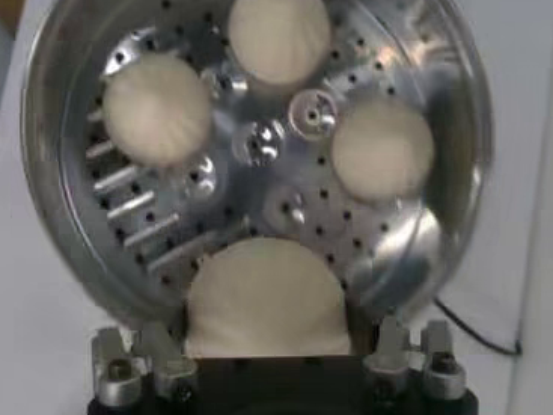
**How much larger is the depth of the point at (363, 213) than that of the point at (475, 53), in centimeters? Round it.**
6 centimeters.

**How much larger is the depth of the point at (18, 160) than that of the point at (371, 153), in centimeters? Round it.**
13 centimeters.

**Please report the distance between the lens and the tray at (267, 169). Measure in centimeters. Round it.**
38 centimeters.

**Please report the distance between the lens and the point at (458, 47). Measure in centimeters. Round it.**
34 centimeters.

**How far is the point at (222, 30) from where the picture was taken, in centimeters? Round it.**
38 centimeters.

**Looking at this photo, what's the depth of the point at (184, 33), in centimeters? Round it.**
38 centimeters.

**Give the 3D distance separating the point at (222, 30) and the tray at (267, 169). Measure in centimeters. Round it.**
11 centimeters.

